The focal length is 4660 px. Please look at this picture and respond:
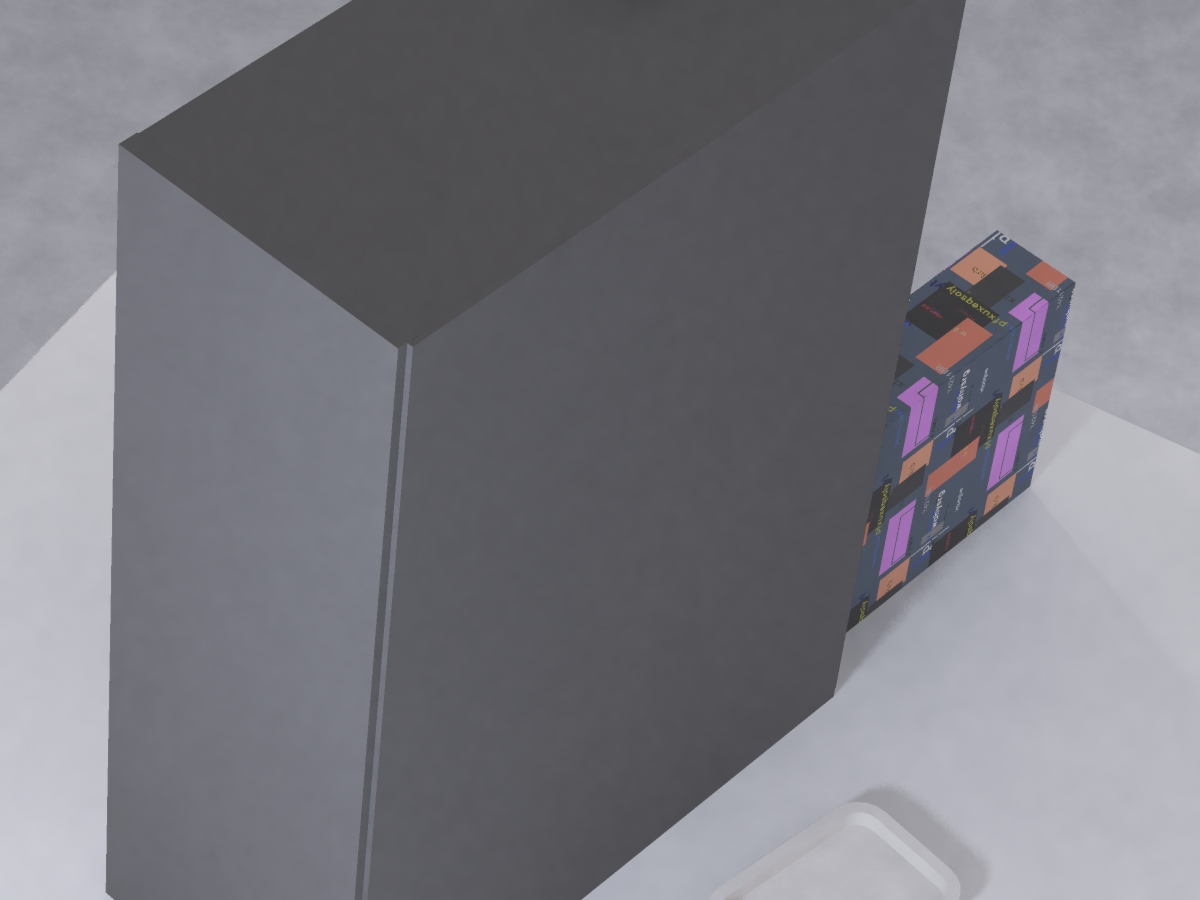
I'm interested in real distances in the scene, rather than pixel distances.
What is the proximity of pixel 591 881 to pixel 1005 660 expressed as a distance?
1.018 ft

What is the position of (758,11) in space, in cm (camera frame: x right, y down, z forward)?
(7.7, -21.3, 226.7)

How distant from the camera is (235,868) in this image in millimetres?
2444

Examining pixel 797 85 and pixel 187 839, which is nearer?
pixel 797 85

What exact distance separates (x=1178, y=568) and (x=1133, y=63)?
1.374m

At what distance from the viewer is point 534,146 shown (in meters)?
2.186

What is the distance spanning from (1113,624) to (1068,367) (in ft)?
3.566

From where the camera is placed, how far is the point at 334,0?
13.366ft

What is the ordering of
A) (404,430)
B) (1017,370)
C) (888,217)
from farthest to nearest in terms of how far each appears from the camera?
(1017,370) → (888,217) → (404,430)

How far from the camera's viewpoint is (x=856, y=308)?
2431 millimetres

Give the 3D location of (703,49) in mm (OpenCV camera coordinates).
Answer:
(50, -193, 2244)

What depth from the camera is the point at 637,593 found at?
2.419 meters

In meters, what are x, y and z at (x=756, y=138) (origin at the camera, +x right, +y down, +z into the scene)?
(0.075, -0.149, 2.233)

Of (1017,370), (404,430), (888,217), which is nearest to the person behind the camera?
(404,430)

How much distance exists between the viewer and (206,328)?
2190 mm

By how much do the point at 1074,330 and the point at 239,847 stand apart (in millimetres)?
1583

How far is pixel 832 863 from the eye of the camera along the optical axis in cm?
261.9

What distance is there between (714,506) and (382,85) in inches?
13.56

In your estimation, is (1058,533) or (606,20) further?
(1058,533)

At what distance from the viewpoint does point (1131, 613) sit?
2775 millimetres

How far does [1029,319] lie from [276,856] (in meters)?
0.579

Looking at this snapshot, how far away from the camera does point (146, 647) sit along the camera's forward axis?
7.838 feet

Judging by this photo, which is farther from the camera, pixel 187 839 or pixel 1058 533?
pixel 1058 533
